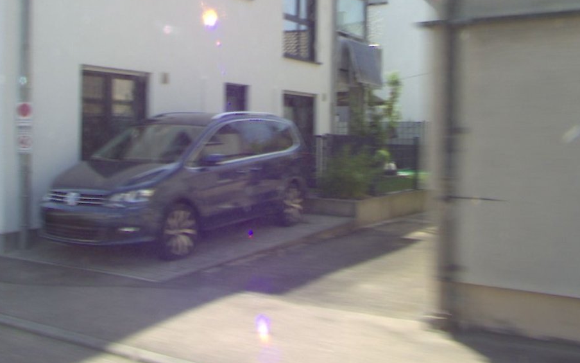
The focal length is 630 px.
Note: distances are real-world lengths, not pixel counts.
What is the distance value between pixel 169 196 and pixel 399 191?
742 cm

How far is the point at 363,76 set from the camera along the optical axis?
54.4 ft

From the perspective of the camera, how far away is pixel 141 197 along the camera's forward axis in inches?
275

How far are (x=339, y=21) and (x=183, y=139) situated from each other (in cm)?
796

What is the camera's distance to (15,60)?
765cm

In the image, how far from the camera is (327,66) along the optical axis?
15731 mm

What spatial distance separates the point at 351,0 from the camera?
658 inches

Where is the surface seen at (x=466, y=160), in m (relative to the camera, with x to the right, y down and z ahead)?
(1.30, -0.15, 4.80)

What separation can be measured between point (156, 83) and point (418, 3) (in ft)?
60.0

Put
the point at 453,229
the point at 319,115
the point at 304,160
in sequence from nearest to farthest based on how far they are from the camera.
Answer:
the point at 453,229 → the point at 304,160 → the point at 319,115

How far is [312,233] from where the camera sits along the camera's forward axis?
31.3ft

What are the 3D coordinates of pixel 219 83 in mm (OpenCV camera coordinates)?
(-1316, -1765, 11693)

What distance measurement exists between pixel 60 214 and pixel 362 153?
248 inches

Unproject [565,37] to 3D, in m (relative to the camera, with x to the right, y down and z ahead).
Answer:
(1.87, -0.95, 4.44)

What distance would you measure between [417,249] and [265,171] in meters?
2.42

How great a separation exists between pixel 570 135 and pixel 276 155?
5.35m

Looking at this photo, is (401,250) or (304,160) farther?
(304,160)

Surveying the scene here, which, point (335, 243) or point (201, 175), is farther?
point (335, 243)

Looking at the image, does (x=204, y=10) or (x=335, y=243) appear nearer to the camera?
(x=335, y=243)

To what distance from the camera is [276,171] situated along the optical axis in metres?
9.27

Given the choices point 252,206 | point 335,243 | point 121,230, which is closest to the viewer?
point 121,230

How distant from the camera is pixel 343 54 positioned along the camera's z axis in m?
16.4

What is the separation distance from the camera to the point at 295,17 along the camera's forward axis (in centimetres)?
1449
